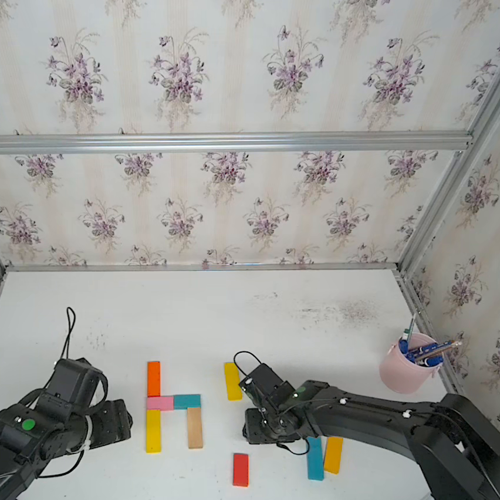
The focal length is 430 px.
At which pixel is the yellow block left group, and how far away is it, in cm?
(154, 418), 93.3 cm
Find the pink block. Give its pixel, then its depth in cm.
(152, 401), 96.3 cm
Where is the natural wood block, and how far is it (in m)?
(195, 420), 0.925 m
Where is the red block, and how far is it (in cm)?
(240, 461), 86.9 cm
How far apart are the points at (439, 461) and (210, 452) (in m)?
0.51
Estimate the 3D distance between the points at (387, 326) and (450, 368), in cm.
18.5
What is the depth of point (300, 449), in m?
0.89
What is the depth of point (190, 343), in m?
1.05
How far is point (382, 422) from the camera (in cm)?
53.1
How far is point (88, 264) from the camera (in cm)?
125.5
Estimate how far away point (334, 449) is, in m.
0.89
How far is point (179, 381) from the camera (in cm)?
99.5
